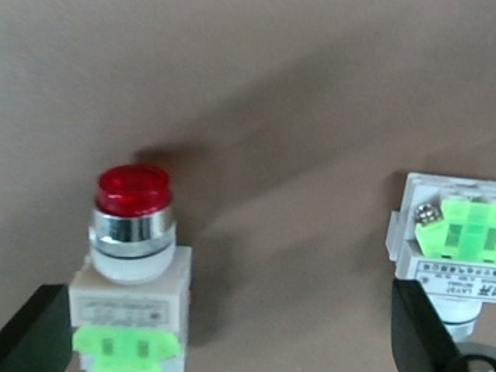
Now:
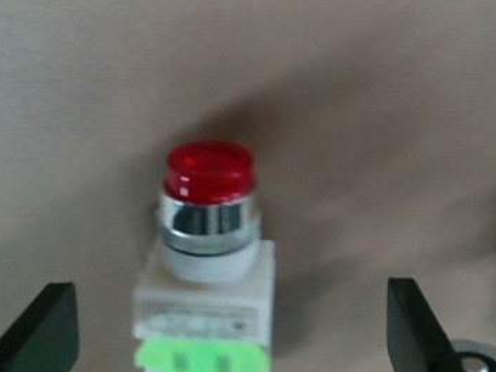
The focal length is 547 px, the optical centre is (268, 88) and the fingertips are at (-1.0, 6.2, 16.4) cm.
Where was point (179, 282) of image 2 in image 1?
[107, 280]
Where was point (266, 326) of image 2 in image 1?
[178, 316]
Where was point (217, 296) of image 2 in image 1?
[137, 291]
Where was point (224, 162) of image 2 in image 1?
[145, 181]
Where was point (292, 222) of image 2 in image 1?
[208, 231]
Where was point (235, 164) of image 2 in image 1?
[154, 184]
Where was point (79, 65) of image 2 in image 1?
[29, 101]
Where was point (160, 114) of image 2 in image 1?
[96, 141]
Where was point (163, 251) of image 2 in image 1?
[94, 255]
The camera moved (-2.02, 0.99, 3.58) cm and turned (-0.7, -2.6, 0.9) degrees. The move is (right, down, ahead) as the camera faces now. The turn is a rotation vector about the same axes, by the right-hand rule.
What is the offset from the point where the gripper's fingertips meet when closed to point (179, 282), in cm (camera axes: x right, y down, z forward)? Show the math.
In image 1: (107, 280)
Lens distortion: small
With the camera's turn undone = (107, 280) rotated by (0.7, 2.6, -0.9) degrees = (137, 273)
Parallax in x = 137 - 179 = -42 px
Pixels from centre = 137 - 268 = -131 px
Depth = (focal length * move right - pixels from centre * move ahead) / parallax = (547 * (-2.02) - (-131) * 3.58) / (-42) = (-1104.94 - (-468.98)) / (-42) = -635.96 / (-42) = 15.1 cm
Right of the camera = (x - centre x) * depth / focal length = (179 - 268) * 15.1 / 547 = -2.5 cm
Down from the camera = (y - centre y) * depth / focal length = (282 - 88) * 15.1 / 547 = 5.4 cm
From the fingertips = (right, down, depth) - fingertips = (-2.5, 5.4, 15.1) - (-1.0, 6.2, 16.4) = (-1.5, -0.8, -1.3) cm
If I closed now, would that point be between the fingertips? maybe
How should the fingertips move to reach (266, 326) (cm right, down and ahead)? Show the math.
In image 1: (178, 316)
Lens distortion: small
With the camera's turn undone = (178, 316) rotated by (0.7, 2.6, -0.9) degrees = (207, 308)
Parallax in x = 207 - 266 = -59 px
Pixels from centre = 207 - 268 = -61 px
Depth = (focal length * move right - pixels from centre * move ahead) / parallax = (547 * (-2.02) - (-61) * 3.58) / (-59) = (-1104.94 - (-218.38)) / (-59) = -886.56 / (-59) = 15.0 cm
Right of the camera = (x - centre x) * depth / focal length = (266 - 268) * 15.0 / 547 = -0.1 cm
Down from the camera = (y - centre y) * depth / focal length = (326 - 88) * 15.0 / 547 = 6.5 cm
From the fingertips = (right, down, depth) - fingertips = (-0.1, 6.5, 15.0) - (-1.0, 6.2, 16.4) = (0.9, 0.3, -1.4) cm
If I closed now, would that point be between the fingertips? yes
